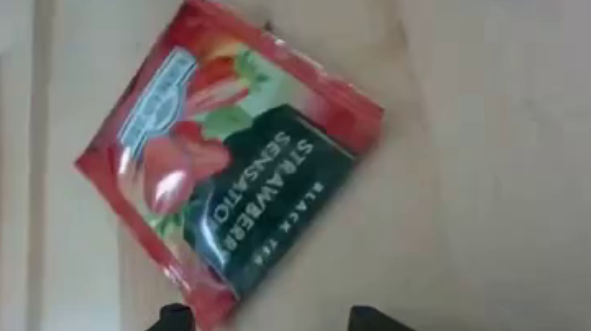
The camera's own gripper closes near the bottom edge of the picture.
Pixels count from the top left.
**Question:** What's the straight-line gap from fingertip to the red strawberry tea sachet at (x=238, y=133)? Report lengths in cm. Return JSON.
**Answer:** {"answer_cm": 4.9}

